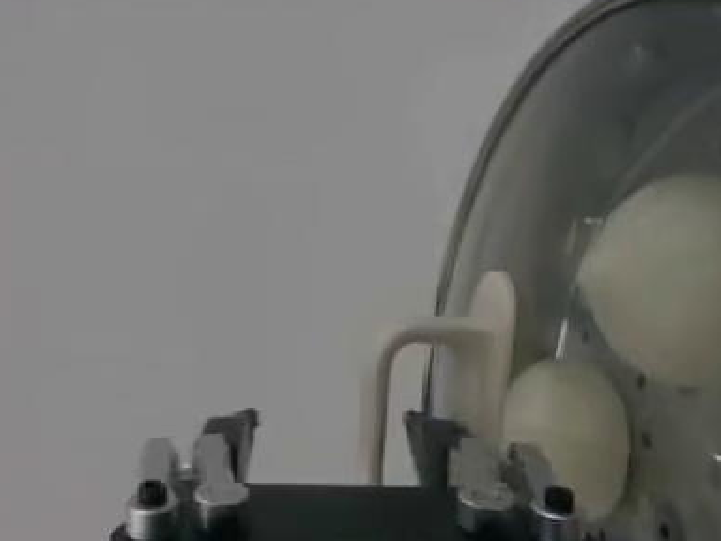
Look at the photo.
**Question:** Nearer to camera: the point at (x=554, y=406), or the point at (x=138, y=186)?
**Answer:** point at (x=554, y=406)

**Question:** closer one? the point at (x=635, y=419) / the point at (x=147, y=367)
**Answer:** point at (x=635, y=419)

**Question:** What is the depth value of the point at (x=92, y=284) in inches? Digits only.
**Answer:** 20.6

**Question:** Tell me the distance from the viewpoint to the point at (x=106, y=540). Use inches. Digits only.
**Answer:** 20.5

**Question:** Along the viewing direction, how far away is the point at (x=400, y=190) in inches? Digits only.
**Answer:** 21.7

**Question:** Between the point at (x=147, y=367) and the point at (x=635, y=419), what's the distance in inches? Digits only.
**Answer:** 15.5

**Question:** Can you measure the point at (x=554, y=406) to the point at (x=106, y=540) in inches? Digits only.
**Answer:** 16.9

